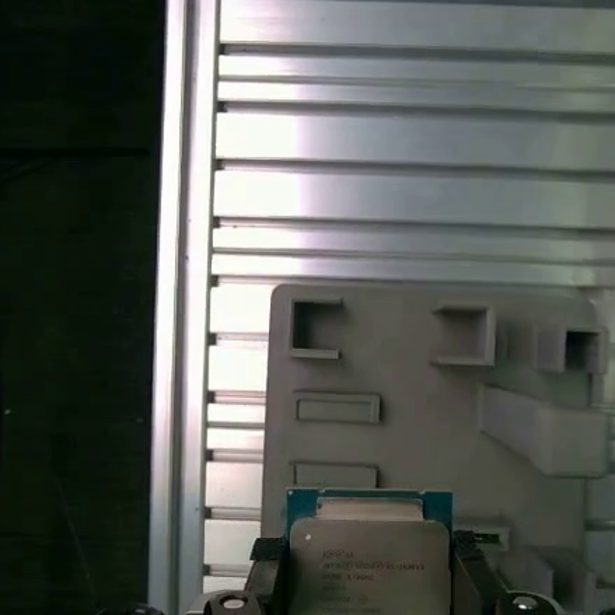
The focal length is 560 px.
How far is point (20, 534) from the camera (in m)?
1.222
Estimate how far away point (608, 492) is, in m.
0.378
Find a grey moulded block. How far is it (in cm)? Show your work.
Location: (562, 440)
Opposite edges: (534, 465), (549, 403)
Span in pixels = √((549 − 534)² + (465 − 403)²) = 64 px
True span ≈ 2.8 cm
Distance from the camera = focal length × true span ÷ span in pixels = 560 × 2.8 ÷ 64 = 24.5 cm
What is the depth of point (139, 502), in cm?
121.9
